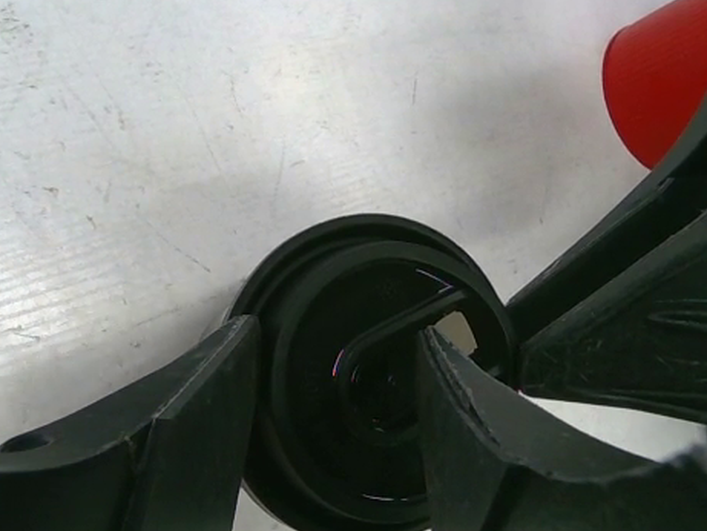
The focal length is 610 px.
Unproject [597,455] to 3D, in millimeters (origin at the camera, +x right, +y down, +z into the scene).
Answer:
(29, 22, 71)

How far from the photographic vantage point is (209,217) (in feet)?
0.814

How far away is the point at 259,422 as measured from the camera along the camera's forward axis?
144 millimetres

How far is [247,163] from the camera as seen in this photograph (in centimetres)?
25.9

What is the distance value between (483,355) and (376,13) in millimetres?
210

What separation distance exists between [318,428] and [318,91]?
0.592 feet

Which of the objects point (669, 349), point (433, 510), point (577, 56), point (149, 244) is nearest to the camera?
point (433, 510)

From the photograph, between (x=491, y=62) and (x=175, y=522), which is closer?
(x=175, y=522)

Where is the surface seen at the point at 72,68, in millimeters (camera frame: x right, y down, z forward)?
(-108, -76, 231)

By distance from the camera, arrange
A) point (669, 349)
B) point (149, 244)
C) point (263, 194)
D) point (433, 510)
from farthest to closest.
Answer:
point (263, 194), point (149, 244), point (669, 349), point (433, 510)

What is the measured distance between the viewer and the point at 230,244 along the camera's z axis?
25.1cm

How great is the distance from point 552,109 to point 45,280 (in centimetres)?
28.3

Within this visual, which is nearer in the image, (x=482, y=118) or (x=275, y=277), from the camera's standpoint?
(x=275, y=277)

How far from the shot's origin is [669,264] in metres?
0.140

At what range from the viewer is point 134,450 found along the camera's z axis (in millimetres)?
73

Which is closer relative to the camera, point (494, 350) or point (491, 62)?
point (494, 350)

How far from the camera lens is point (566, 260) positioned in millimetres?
186

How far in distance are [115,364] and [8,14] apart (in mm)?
136

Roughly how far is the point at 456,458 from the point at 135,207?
0.184m

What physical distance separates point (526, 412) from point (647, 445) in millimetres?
311

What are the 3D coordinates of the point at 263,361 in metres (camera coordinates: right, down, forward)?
(-0.022, 0.023, 0.144)

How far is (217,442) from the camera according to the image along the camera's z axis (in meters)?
0.110

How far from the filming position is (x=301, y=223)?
10.52 inches
